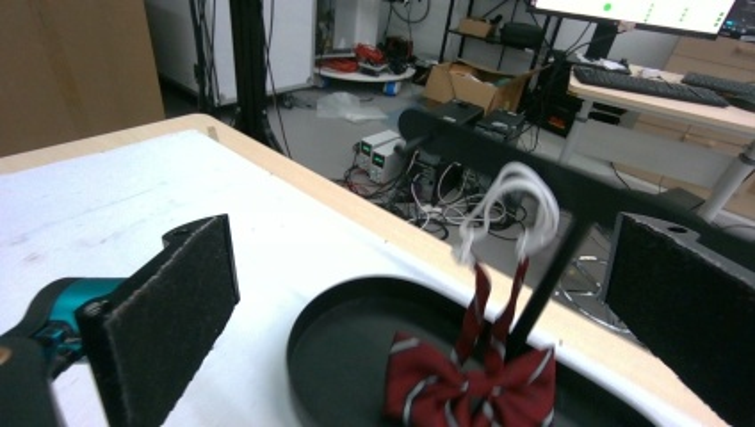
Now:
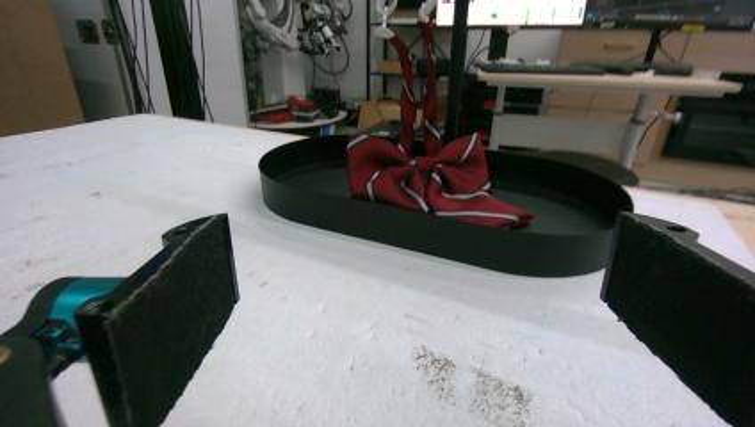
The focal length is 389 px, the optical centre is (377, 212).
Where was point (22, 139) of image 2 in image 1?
[70, 171]
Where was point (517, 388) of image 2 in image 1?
out of view
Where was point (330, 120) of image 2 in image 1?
[397, 76]
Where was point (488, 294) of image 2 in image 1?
out of view
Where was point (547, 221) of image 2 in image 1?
out of view
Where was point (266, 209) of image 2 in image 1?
[288, 400]
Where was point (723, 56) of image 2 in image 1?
out of view
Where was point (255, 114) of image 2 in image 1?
[321, 59]
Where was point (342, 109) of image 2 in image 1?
[412, 65]
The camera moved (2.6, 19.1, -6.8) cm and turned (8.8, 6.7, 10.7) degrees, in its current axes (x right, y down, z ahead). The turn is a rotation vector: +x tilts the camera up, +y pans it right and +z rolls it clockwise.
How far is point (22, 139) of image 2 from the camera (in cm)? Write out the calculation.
Same point in image 1: (70, 171)
Lens distortion: small
Corrected for the turn = (70, 171) rotated by (-8.8, -6.7, -10.7) degrees = (-11, 299)
Parallax in y = 299 - 139 = 160 px
Pixels from centre = 299 - 212 = 87 px
Depth = (focal length · move down - pixels from centre · move ahead) / parallax = (389 · 19.1 - 87 · (-6.8)) / 160 = (7429.9 - (-591.6)) / 160 = 8021.5 / 160 = 50.1 cm
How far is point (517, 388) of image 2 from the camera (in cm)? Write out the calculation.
Same point in image 1: out of view, so can't triangulate
Depth ≈ 16.0 cm
